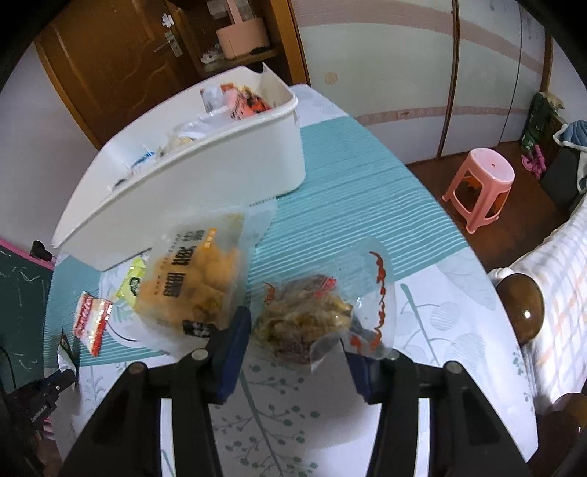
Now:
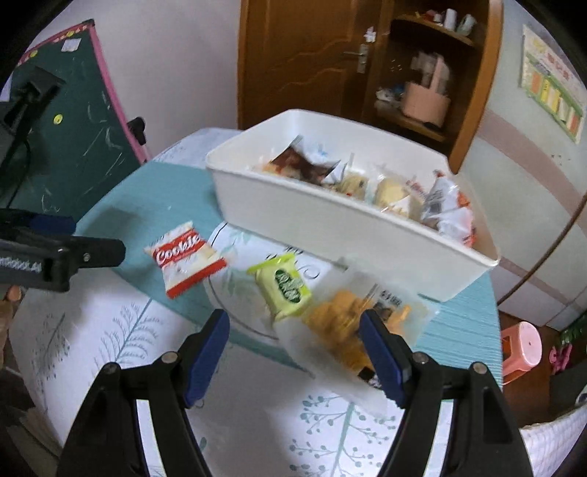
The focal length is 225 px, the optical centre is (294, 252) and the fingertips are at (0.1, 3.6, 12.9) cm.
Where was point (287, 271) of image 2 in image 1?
[135, 275]
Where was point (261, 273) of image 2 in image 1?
[123, 292]
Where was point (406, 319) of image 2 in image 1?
[214, 244]
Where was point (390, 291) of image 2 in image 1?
[192, 230]
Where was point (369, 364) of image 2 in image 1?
[185, 315]
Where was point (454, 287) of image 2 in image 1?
[281, 169]
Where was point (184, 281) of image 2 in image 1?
[95, 337]
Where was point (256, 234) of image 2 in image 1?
[120, 263]
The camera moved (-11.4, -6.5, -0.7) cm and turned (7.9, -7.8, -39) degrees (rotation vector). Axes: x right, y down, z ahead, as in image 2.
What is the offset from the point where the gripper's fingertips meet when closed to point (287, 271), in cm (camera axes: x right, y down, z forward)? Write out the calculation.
Same point in image 1: (135, 275)
Lens distortion: too large to triangulate
Estimated depth ≈ 20.7 cm
Right of the camera = (x − centre x) × depth / focal length = (287 − 294) × 20.7 / 225 = -0.6 cm
Down from the camera = (y − centre y) × depth / focal length = (271 − 252) × 20.7 / 225 = 1.7 cm
Offset = (right, down, depth) − fingertips = (-0.6, 1.7, 20.7) − (0.1, 3.6, 12.9) = (-0.7, -1.9, 7.8) cm
Would closing now pinch that exact spot? no
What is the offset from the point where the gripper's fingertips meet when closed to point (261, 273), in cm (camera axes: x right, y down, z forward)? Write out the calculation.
Same point in image 1: (123, 292)
Lens distortion: too large to triangulate
Estimated depth ≈ 20.4 cm
Right of the camera = (x − centre x) × depth / focal length = (261 − 294) × 20.4 / 225 = -3.0 cm
Down from the camera = (y − centre y) × depth / focal length = (273 − 252) × 20.4 / 225 = 1.9 cm
Offset = (right, down, depth) − fingertips = (-3.0, 1.9, 20.4) − (0.1, 3.6, 12.9) = (-3.1, -1.7, 7.5) cm
Would closing now pinch that exact spot? no
